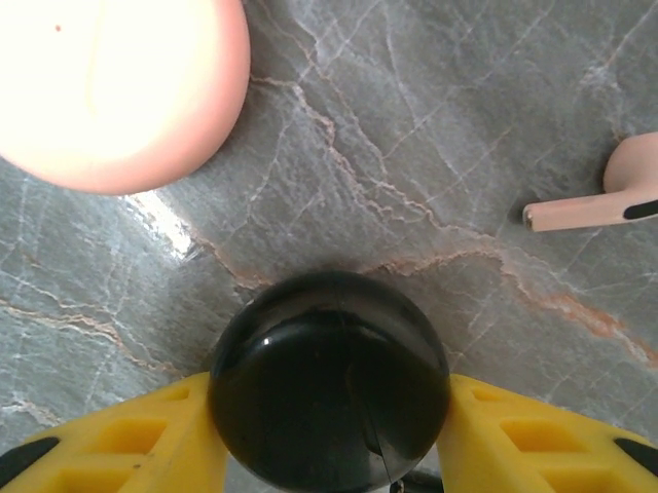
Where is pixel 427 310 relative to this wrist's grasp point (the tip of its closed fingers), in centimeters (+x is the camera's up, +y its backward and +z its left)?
(1.9, 0.0, -2.2)

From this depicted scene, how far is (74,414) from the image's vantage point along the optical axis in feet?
0.32

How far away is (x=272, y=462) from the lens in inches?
3.16

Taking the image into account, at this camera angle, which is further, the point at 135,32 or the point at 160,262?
the point at 160,262

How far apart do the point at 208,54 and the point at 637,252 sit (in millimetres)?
100

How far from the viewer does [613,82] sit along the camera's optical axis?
0.08 metres

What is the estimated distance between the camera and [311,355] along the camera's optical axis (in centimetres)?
7.3

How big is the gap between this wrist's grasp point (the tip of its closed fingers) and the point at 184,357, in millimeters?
36

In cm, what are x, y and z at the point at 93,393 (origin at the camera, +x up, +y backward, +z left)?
(-3.6, -9.6, 5.8)

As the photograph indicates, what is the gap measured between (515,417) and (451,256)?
3.5 cm

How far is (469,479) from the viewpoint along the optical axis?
0.07 metres

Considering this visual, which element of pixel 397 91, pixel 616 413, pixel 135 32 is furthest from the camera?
pixel 616 413

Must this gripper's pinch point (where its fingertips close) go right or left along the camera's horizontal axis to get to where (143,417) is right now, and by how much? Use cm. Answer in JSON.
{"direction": "left", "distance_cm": 3.4}

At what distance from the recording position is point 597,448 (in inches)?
2.39

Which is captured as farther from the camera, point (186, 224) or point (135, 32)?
point (186, 224)

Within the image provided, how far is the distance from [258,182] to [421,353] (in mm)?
47

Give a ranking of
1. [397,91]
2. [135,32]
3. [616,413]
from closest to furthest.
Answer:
[135,32] → [397,91] → [616,413]

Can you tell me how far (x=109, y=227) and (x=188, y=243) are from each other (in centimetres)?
1.7

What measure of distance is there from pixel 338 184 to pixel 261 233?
2.0 centimetres

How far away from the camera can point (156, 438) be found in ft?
0.23

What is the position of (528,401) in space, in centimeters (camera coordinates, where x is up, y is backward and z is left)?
(-3.0, -7.6, -3.7)

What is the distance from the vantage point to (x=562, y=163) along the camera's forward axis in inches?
3.38

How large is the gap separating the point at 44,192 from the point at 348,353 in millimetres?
71

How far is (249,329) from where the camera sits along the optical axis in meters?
0.08

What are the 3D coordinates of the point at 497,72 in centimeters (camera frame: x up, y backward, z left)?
(3.4, -8.1, -3.3)
